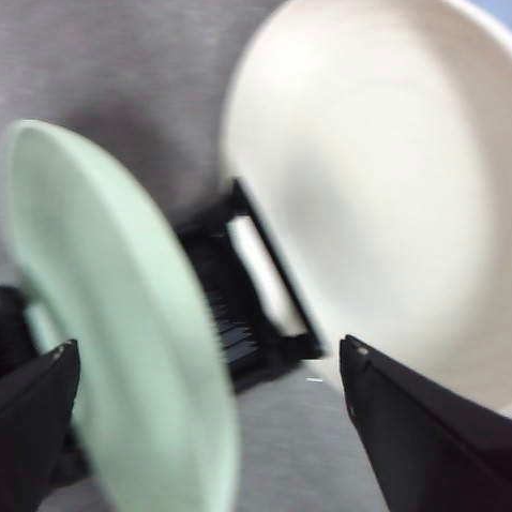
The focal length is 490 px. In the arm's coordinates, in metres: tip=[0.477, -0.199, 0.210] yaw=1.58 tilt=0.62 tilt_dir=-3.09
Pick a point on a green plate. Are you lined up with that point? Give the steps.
Green plate: pixel (110, 284)
Going straight down, the gripper lands at: (211, 357)
Error right in the image ≈ -0.049 m
Error up in the image ≈ 0.038 m
Image right, in the arm's axes = (cos(yaw), sin(yaw)) = (cos(1.58), sin(1.58)) = (-0.009, 1.000)
Image up, in the arm's axes = (-sin(yaw), cos(yaw)) = (-1.000, -0.009)
Move = error right × image right + error up × image up = -0.049 × (-0.009, 1.000) + 0.038 × (-1.000, -0.009) = (-0.038, -0.049) m
Goal = tip + move = (0.477, -0.199) + (-0.038, -0.049) = (0.439, -0.248) m
Length of the move = √((-0.038)² + (-0.049)²) = 0.062 m
Lined up (within 0.02 m)? 0.062 ≥ 0.02, so no
